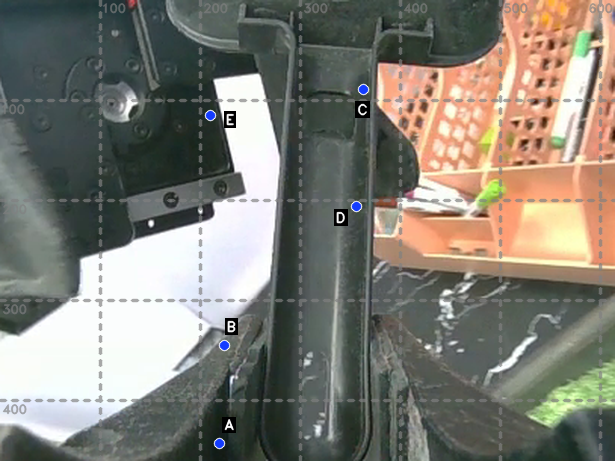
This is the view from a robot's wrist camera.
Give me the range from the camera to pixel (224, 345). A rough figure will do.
Roughly 12 centimeters
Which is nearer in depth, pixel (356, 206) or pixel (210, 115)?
Pixel (356, 206)
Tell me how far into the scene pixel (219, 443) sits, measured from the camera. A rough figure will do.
Roughly 8 centimeters
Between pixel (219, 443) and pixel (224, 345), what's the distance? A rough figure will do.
Roughly 3 centimeters
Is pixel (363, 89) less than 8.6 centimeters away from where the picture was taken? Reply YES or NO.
NO
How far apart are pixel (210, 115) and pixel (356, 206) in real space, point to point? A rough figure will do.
Roughly 11 centimeters
